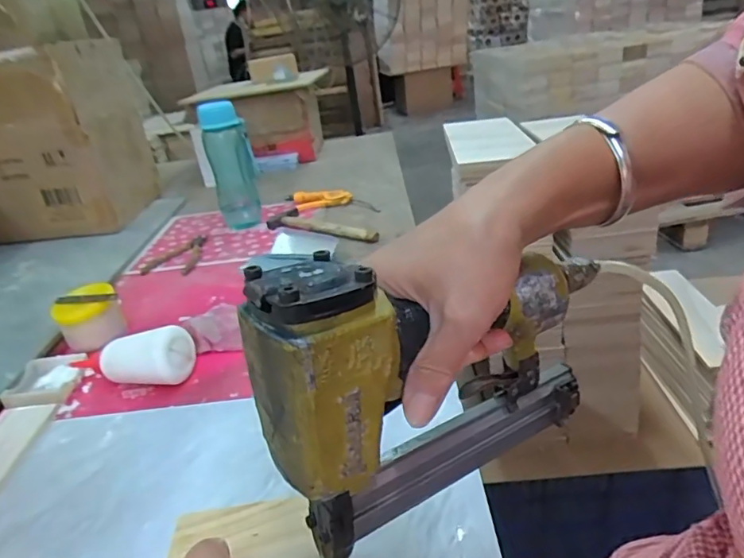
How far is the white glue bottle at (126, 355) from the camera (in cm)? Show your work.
Edge pixels: (71, 363), (195, 363)
True span ≈ 14.5 cm
Apparent span = 195 - 71 = 124 px
Focal length ≈ 520 px
Depth = focal length · true span / apparent span = 520 · 14.5 / 124 = 60.8 cm
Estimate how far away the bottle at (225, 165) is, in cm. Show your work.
Edge pixels: (215, 101), (248, 228)
True span ≈ 25.2 cm
Apparent span = √((248 - 215)² + (228 - 101)²) = 131 px
Depth = focal length · true span / apparent span = 520 · 25.2 / 131 = 100.0 cm
